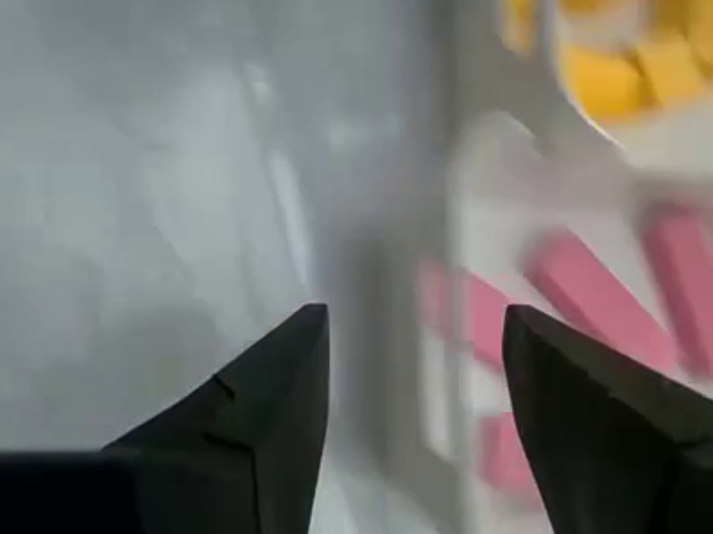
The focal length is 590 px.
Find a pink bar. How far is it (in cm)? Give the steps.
Location: (507, 473)
Edge pixels: (488, 418), (515, 496)
Size in the image = sqrt((515 - 488)^2 + (496 - 418)^2) = 83 px
True size: about 3.3 cm
Depth = focal length * true size / size in the image = 590 * 3.3 / 83 = 23.5 cm
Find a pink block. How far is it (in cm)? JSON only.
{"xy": [678, 244], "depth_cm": 27.0}
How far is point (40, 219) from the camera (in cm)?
20.5
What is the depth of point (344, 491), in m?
0.222
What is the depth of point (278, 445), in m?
0.068
